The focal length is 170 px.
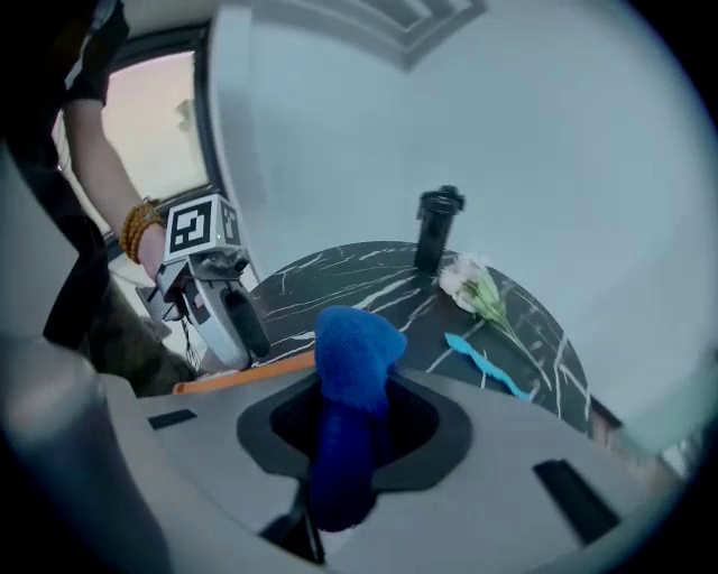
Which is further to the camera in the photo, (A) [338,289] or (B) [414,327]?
(A) [338,289]

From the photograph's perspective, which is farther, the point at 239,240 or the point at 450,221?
the point at 450,221

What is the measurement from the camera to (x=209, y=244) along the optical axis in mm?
129

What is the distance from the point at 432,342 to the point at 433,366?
44mm

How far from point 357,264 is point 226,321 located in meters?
0.352

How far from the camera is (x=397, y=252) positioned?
0.508 meters

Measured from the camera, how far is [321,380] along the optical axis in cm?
8.4

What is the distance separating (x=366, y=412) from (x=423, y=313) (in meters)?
0.278

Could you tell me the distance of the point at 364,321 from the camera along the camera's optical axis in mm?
99

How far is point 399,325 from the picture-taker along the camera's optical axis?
304 millimetres

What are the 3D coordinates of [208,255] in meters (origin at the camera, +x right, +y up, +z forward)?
(-0.156, 0.030, 0.138)

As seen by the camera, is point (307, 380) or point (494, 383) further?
point (494, 383)

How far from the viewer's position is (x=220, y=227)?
0.142 metres

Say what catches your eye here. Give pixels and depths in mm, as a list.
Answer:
- blue cloth (357,342): 90 mm

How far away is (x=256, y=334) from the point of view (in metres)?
0.206

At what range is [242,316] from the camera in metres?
0.206

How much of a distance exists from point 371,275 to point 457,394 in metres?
0.365

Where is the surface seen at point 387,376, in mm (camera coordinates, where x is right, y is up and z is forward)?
(16, -54, 90)
